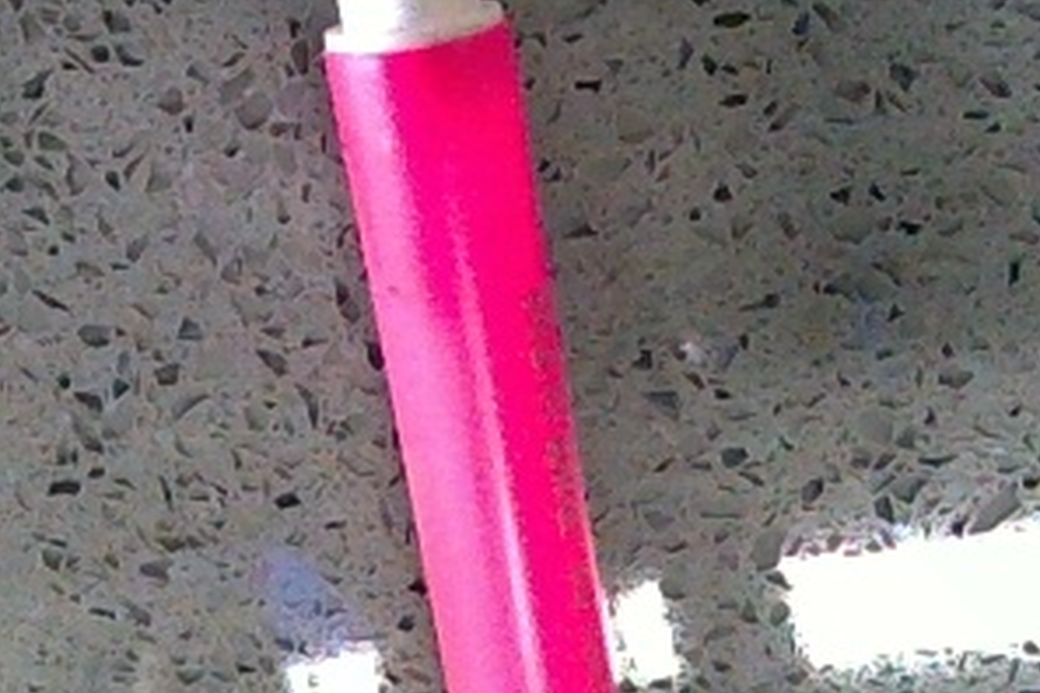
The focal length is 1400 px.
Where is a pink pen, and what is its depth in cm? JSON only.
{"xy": [428, 92], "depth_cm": 11.2}
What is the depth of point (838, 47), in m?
0.119
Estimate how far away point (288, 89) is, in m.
0.125
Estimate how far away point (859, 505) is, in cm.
12.9
